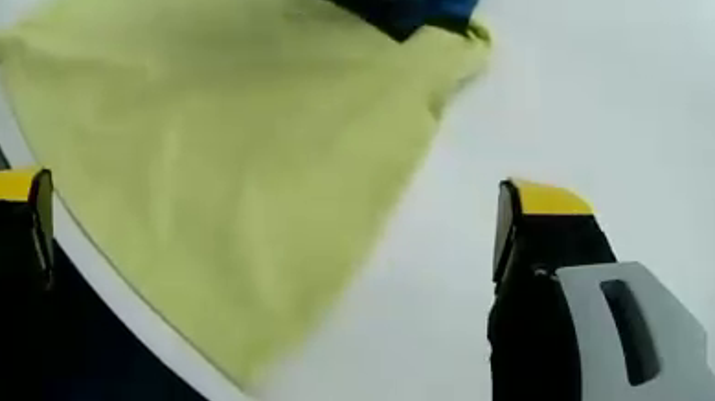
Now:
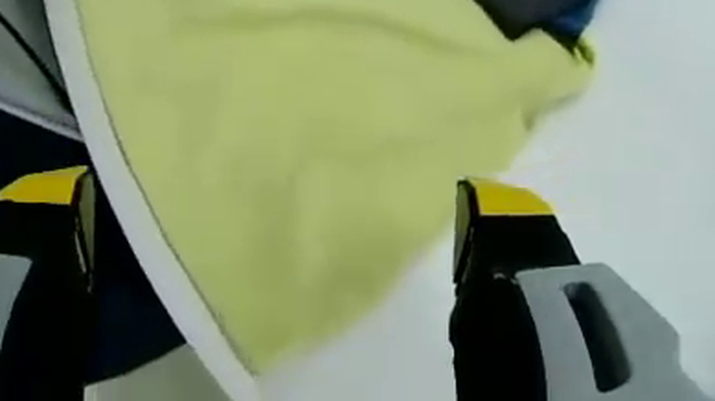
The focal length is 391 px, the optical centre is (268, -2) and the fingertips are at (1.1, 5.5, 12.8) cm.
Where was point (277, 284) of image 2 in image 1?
[242, 306]
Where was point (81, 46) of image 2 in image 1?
[22, 140]
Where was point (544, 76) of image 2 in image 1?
[442, 66]
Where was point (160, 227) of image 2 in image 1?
[124, 278]
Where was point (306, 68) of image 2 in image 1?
[220, 116]
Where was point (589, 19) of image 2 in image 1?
[476, 1]
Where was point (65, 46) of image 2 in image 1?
[7, 143]
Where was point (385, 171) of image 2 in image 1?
[310, 187]
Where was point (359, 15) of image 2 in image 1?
[257, 59]
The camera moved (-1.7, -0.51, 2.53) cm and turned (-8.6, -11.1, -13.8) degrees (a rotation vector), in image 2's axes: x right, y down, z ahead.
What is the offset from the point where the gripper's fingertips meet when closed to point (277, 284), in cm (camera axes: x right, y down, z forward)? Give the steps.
In image 1: (242, 306)
Lens distortion: too large to triangulate
Depth ≈ 12.8 cm
Right of the camera ≈ 0.4 cm
Down from the camera ≈ 11.6 cm
From the fingertips = (right, down, depth) − fingertips = (0.4, 11.6, 12.8) − (1.1, 5.5, 12.8) = (-0.7, 6.1, 0.0) cm
Would closing now pinch that exact spot? no
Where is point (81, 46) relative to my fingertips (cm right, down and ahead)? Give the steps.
In image 1: (22, 140)
Lens distortion: too large to triangulate
Depth ≈ 23.1 cm
Right of the camera ≈ -12.1 cm
Down from the camera ≈ 3.1 cm
From the fingertips = (right, down, depth) − fingertips = (-12.1, 3.1, 23.1) − (1.1, 5.5, 12.8) = (-13.2, -2.4, 10.3) cm
Would closing now pinch that exact spot? no
